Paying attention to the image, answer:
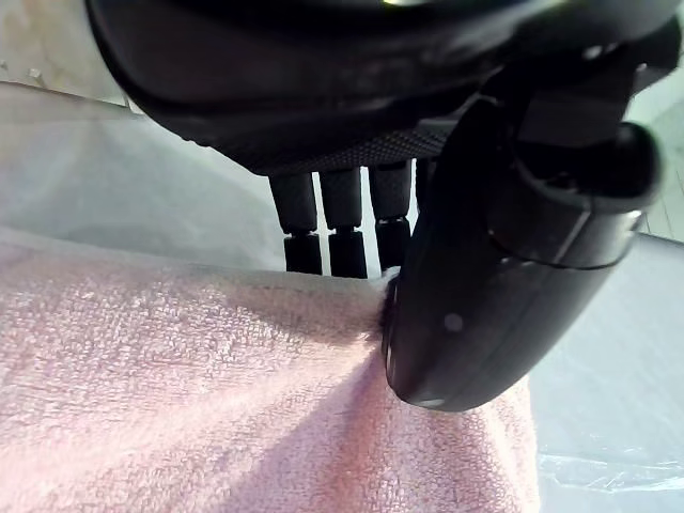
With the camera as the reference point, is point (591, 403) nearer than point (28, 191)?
No

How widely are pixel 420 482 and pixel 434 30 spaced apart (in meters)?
0.11

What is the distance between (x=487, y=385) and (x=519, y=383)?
7.7 centimetres

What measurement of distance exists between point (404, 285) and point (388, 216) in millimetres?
51

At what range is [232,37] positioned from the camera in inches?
1.54

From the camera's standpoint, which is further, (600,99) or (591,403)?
(591,403)

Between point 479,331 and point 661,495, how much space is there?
249 millimetres

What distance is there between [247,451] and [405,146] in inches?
3.63

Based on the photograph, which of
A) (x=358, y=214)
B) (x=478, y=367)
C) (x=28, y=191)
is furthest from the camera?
(x=28, y=191)

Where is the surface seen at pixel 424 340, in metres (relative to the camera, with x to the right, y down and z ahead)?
(0.014, 0.015, 0.067)

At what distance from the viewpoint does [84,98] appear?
0.687 ft

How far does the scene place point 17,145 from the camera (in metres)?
0.19

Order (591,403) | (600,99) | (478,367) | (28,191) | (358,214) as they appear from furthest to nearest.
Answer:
1. (591,403)
2. (28,191)
3. (358,214)
4. (478,367)
5. (600,99)

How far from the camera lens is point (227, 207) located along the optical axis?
0.21 m

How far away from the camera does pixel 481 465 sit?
10.2 cm

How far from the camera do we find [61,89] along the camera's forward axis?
0.20m

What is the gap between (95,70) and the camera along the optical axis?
186mm

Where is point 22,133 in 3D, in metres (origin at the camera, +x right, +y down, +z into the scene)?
(-0.204, -0.083, 0.191)

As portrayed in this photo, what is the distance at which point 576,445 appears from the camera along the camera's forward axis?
0.21m

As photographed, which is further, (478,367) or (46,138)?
(46,138)

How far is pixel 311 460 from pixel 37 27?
252 millimetres

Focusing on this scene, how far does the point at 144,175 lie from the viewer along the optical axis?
205mm

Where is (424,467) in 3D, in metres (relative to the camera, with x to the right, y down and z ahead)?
(0.021, 0.062, 0.101)
